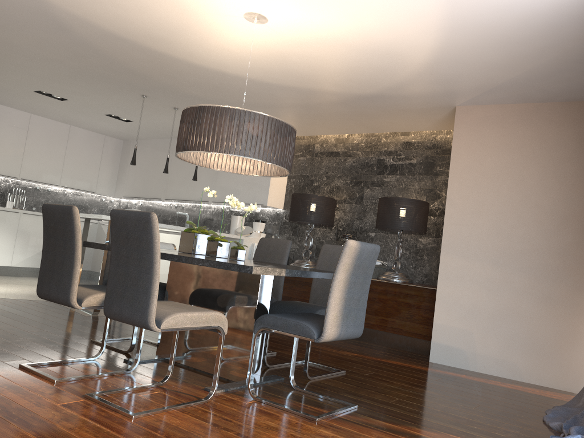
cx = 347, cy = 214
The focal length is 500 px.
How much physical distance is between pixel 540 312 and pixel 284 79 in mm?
3176

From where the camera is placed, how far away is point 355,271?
281cm

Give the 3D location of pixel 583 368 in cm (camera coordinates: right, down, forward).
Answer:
(195, 127, 414)

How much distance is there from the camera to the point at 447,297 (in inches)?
187

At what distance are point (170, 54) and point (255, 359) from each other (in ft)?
9.87

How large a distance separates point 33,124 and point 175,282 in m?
5.91

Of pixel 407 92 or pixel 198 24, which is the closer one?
pixel 198 24

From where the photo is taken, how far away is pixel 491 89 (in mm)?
4420

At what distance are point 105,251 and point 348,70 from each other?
3.01 metres

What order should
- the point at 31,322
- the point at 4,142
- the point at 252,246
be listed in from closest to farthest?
the point at 31,322 < the point at 252,246 < the point at 4,142

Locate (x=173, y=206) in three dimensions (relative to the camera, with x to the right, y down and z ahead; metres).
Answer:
(-2.98, -0.12, 8.58)

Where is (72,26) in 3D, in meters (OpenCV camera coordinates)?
(-2.29, -1.57, 4.19)

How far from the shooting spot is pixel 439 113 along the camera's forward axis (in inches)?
208

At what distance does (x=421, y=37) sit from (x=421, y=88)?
1023mm

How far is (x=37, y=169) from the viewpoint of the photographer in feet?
25.9

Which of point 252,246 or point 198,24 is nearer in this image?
point 198,24

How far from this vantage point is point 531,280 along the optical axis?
443cm

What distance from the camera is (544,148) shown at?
4527 millimetres

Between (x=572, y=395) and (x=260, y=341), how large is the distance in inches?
102

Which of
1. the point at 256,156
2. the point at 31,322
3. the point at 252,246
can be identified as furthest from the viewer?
the point at 252,246

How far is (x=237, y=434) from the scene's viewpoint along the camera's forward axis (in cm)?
230

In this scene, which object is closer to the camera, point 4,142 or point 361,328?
point 361,328

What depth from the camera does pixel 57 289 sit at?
283 cm
